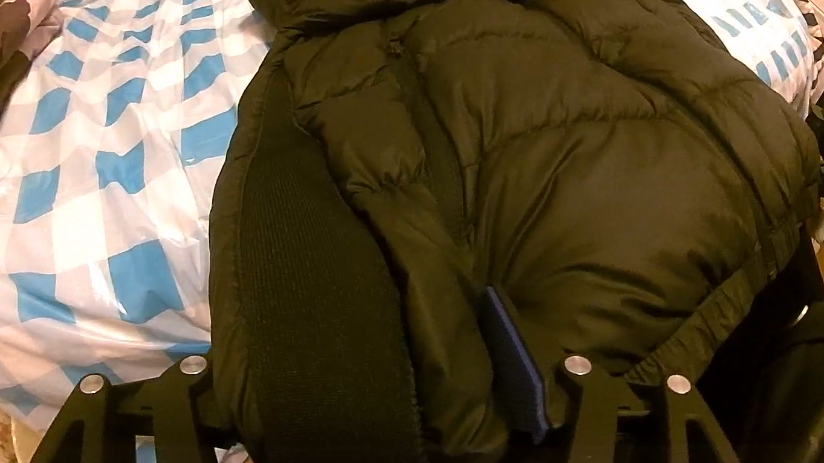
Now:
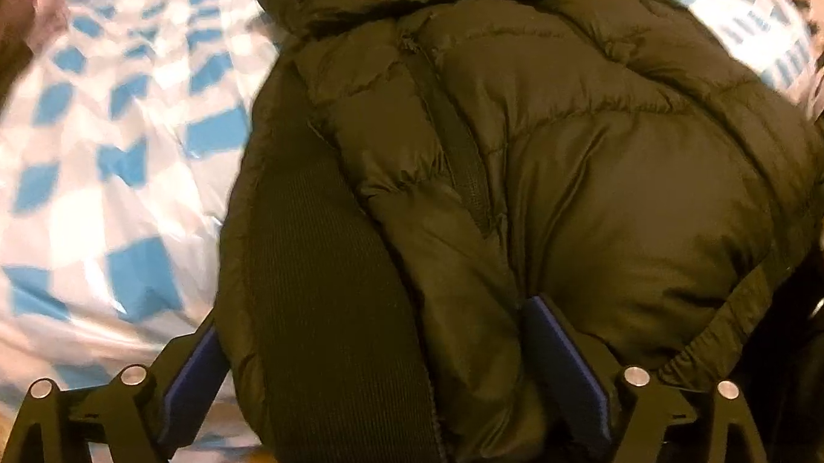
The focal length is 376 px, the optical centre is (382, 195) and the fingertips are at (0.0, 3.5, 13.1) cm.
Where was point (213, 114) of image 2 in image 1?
[206, 118]
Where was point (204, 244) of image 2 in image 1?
[201, 246]
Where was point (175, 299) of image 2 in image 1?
[175, 300]
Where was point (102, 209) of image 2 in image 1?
[102, 214]
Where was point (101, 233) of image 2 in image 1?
[102, 238]
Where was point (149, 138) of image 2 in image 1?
[144, 143]
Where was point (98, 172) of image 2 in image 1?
[96, 178]
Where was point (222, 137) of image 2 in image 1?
[215, 141]
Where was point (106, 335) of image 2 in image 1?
[110, 336]
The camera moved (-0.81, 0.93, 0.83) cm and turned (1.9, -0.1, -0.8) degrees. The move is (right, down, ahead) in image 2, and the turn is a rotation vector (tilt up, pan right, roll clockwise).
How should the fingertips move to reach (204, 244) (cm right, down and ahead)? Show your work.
In image 1: (201, 246)
Lens distortion: too large to triangulate
Depth: about 23.0 cm
Right of the camera: about -11.9 cm
Down from the camera: about 3.3 cm
From the fingertips = (right, down, depth) - fingertips = (-11.9, 3.3, 23.0) - (0.0, 3.5, 13.1) = (-11.9, -0.2, 9.9) cm
Between the fingers? no
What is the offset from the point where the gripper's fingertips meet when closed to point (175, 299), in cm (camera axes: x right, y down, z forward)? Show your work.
In image 1: (175, 300)
Lens distortion: noticeable, but triangulation still works here
With the camera's turn undone = (175, 300) rotated by (-1.9, 0.1, 0.8) degrees = (172, 311)
Parallax in y = 311 - 299 = 12 px
Pixels from centre = 311 - 195 = 116 px
Depth = (focal length * move down - pixels from centre * move ahead) / parallax = (376 * 0.93 - 116 * 0.83) / 12 = (349.68 - 96.28) / 12 = 253.4 / 12 = 21.1 cm
Right of the camera: about -13.5 cm
Down from the camera: about 6.8 cm
From the fingertips = (right, down, depth) - fingertips = (-13.5, 6.8, 21.1) - (0.0, 3.5, 13.1) = (-13.5, 3.3, 8.0) cm
Between the fingers? no
